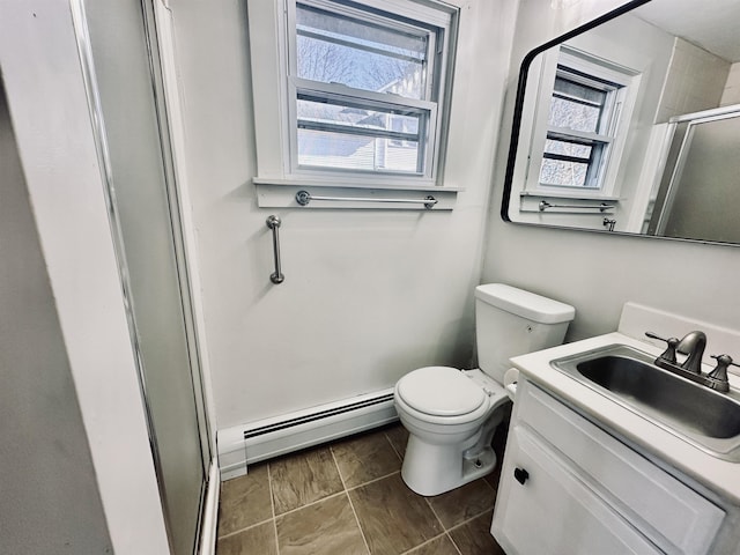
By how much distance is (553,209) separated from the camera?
1.33m

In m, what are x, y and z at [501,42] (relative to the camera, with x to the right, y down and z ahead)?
(0.60, -1.08, 1.38)

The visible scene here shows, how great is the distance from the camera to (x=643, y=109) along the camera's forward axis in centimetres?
102

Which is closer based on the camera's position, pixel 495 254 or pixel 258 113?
pixel 258 113

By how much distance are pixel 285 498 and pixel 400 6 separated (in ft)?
6.77

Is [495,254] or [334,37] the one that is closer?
[334,37]

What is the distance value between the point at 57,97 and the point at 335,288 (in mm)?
1127

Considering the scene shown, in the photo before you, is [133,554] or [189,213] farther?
[189,213]

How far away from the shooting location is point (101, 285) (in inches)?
13.2

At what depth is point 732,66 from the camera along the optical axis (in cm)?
82

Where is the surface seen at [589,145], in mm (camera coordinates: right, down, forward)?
(884, -534, 1213)

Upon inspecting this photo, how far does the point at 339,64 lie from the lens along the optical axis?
121cm

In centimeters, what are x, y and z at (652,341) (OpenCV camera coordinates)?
(95, 21, 100)

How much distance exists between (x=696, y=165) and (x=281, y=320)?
1.53 metres

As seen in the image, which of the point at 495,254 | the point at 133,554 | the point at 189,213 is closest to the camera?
the point at 133,554

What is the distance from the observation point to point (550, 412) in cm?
81

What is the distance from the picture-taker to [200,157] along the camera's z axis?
1.06 m

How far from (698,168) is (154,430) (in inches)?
59.9

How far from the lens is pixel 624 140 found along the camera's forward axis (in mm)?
1076

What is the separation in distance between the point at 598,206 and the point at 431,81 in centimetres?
89

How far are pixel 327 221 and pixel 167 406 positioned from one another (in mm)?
850

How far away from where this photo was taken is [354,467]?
1.40m

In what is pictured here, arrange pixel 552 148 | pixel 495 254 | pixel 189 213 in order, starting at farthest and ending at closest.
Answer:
pixel 495 254 > pixel 552 148 > pixel 189 213
